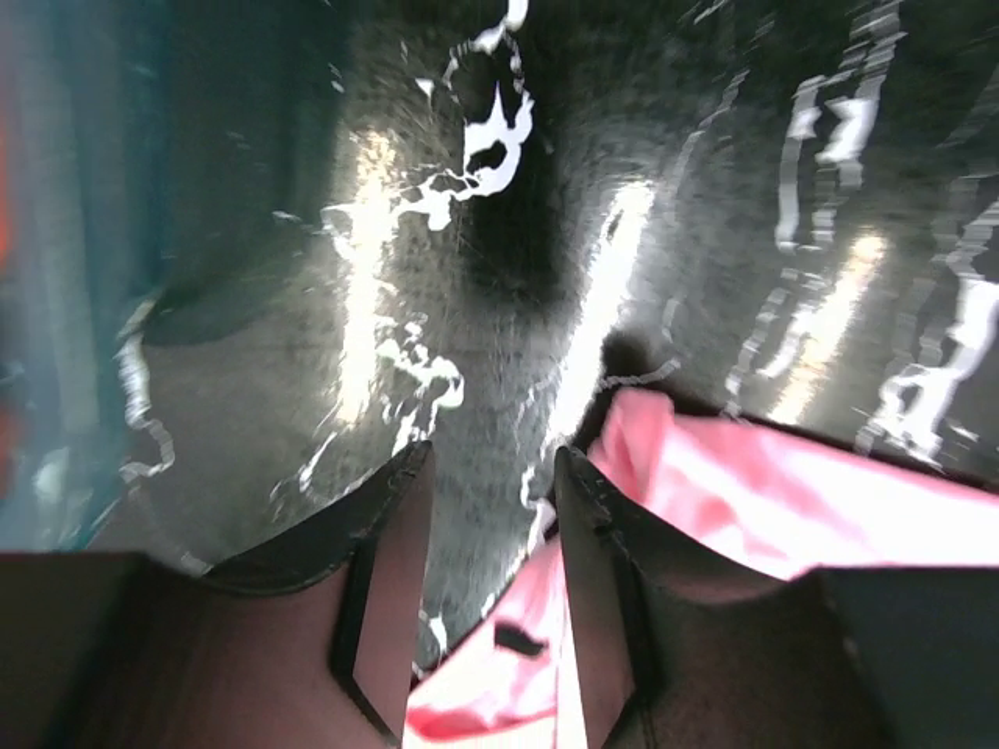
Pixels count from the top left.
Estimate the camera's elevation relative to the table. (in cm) 16.9 centimetres
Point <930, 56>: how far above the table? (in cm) 0.0 centimetres
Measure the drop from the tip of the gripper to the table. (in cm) 4.7 centimetres
